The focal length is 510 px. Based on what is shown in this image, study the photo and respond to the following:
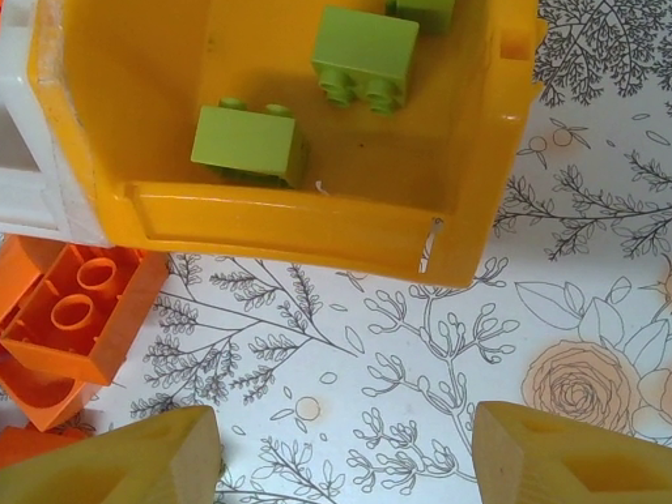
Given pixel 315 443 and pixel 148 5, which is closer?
pixel 148 5

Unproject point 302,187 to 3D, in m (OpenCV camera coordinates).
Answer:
(-0.012, -0.024, 0.190)

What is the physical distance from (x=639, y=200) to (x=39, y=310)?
0.694 ft

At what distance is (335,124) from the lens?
7.53 inches

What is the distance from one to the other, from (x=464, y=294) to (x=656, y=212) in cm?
7.4

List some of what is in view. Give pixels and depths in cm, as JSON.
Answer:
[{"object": "orange-yellow container", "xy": [285, 227], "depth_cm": 15.5}]

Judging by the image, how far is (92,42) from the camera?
0.437 feet

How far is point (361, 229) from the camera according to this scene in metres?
0.151

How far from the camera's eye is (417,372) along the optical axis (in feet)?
0.614

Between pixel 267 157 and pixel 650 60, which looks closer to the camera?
pixel 267 157

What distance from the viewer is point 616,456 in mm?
71

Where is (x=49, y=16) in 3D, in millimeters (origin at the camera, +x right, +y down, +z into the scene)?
(-71, -59, 124)

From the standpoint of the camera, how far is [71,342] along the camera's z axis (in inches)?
6.47

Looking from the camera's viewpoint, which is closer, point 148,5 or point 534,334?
point 148,5

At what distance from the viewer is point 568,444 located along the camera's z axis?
73 mm

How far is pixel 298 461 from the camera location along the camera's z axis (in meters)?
0.191

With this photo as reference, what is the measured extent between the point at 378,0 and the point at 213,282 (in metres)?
0.126

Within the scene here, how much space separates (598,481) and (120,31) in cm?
15.6
